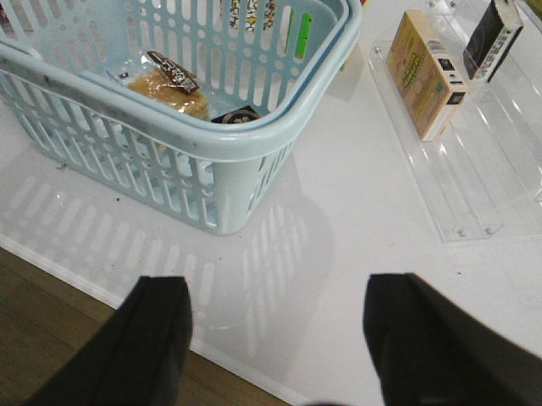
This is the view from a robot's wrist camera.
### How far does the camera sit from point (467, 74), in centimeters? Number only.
49.2

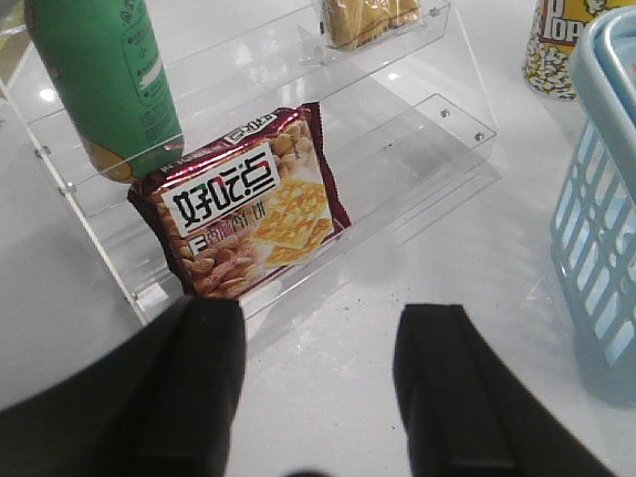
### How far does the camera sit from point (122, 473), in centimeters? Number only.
7.6

